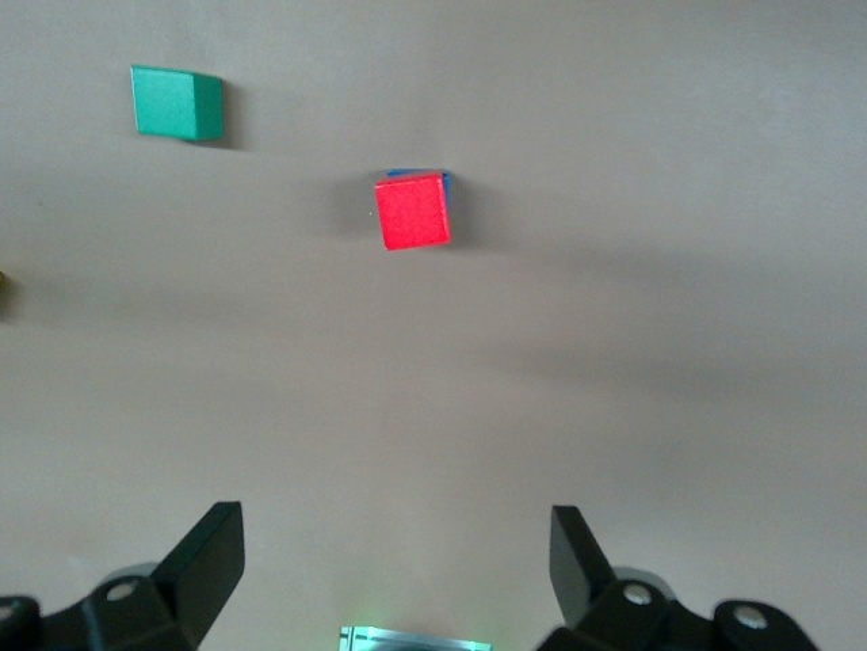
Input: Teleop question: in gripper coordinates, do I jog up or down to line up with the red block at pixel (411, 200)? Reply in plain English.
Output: In gripper coordinates, pointing straight at the red block at pixel (411, 200) requires the gripper to move up.
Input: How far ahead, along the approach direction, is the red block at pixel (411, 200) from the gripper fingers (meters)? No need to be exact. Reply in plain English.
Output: Projected onto the approach axis, the distance from the fingertips to the red block at pixel (411, 200) comes to 0.24 meters.
